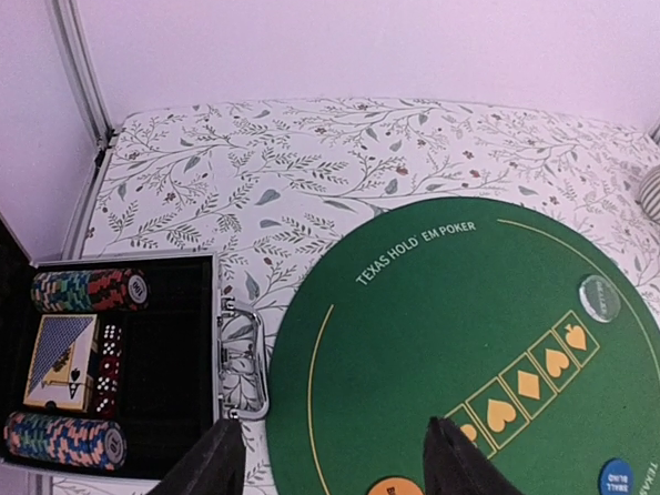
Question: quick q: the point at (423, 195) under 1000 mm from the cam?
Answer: yes

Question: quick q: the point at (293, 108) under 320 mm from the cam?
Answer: no

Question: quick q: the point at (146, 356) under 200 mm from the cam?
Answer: no

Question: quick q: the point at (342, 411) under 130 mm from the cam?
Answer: no

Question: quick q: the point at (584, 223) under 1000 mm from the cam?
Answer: yes

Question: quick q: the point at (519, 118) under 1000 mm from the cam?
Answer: yes

